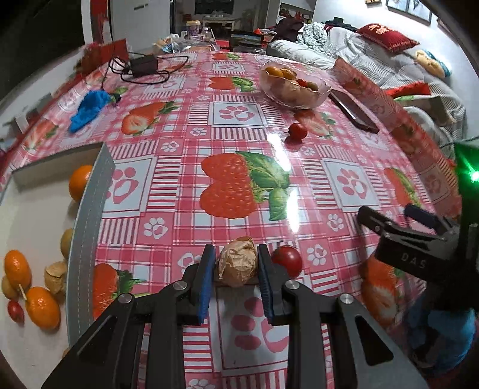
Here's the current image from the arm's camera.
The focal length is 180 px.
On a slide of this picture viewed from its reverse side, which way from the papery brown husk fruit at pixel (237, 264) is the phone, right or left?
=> left
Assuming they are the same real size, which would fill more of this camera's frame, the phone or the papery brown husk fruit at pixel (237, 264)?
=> the papery brown husk fruit
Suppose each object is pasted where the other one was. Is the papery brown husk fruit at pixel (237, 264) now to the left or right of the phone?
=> right
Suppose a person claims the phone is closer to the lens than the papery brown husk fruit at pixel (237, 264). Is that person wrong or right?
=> wrong
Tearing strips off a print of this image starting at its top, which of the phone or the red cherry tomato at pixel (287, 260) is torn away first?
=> the phone
